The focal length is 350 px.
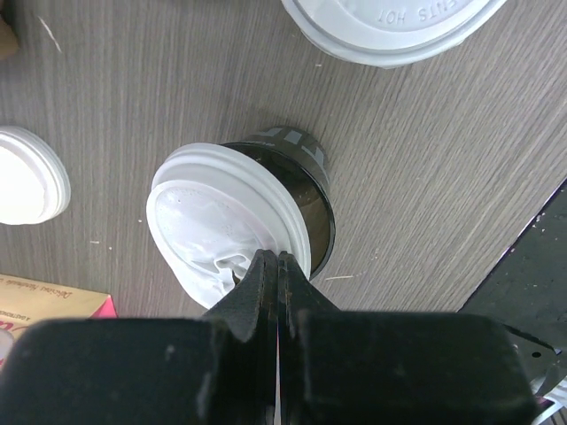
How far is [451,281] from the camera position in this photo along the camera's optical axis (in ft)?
0.90

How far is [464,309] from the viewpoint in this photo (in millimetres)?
282

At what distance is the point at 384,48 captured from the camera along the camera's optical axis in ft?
0.40

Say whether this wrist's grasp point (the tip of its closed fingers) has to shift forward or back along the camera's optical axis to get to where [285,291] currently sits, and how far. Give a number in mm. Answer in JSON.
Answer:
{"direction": "back", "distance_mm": 53}

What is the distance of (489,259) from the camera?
0.26 m

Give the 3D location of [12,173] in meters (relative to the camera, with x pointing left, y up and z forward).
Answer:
(0.232, 0.034, 0.294)

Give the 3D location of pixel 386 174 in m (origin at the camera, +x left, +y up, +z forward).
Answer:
(-0.073, 0.028, 0.247)

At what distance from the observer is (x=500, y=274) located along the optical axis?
260 mm

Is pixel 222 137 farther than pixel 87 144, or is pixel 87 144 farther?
pixel 87 144

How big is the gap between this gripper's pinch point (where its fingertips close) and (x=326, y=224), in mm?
41

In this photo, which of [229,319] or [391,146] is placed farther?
[391,146]

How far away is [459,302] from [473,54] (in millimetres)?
187

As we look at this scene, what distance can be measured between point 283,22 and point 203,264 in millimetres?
158

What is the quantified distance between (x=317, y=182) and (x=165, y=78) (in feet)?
0.51

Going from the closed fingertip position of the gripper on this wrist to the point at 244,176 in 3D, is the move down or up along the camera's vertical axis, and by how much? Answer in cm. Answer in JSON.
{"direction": "up", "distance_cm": 3.4}

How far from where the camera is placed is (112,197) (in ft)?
1.03

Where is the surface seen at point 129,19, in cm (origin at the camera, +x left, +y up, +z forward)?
(10.7, 13.5, 23.8)

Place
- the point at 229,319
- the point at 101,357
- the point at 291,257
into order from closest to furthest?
the point at 101,357, the point at 229,319, the point at 291,257

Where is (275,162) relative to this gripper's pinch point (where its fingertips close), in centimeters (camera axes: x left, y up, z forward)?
(0.1, 4.3, 1.4)

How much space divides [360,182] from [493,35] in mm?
117

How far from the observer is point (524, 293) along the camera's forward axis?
0.26 meters

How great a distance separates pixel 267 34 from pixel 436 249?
19.6 cm

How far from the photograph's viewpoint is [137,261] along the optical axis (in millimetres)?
346

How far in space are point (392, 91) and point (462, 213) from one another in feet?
0.33

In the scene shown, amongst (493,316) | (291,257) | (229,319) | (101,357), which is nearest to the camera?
(101,357)

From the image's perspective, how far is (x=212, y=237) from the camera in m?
0.15

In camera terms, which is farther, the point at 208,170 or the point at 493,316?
the point at 493,316
